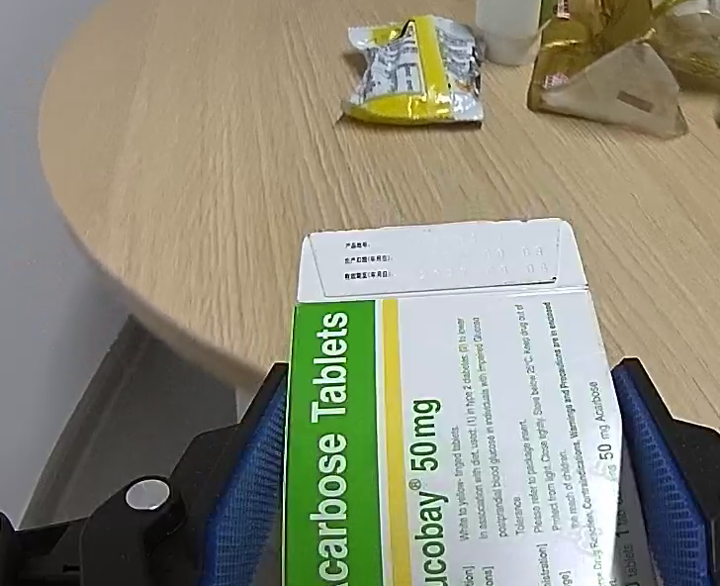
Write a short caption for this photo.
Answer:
Gripper holding a medicine box
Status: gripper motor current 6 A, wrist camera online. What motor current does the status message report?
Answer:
The gripper motor current is 6 A.
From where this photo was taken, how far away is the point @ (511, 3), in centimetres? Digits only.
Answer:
32
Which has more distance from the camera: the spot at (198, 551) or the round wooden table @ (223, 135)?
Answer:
round wooden table @ (223, 135)
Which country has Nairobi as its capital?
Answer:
Kenya
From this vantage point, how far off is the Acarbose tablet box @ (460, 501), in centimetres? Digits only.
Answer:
9
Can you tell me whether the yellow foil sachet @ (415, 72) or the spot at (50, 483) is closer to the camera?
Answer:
yellow foil sachet @ (415, 72)
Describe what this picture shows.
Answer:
A gripper with blue pads holds a green, white and yellow medicine box near a light wooden table with a few packaged items on it.
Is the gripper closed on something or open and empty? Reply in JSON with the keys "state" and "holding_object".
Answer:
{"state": "closed on an object", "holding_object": true}
